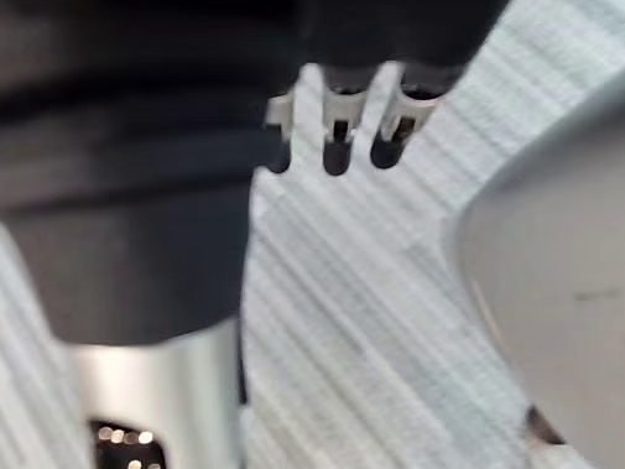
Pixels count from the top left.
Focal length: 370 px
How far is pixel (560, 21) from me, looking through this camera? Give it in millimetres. 577 millimetres.
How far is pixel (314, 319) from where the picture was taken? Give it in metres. 0.615 metres.
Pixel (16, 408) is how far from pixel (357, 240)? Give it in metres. 0.849 metres.
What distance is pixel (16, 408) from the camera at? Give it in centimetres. 75.9 centimetres.
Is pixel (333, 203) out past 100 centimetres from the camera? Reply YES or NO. NO.
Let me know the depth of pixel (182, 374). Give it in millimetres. 57 millimetres.
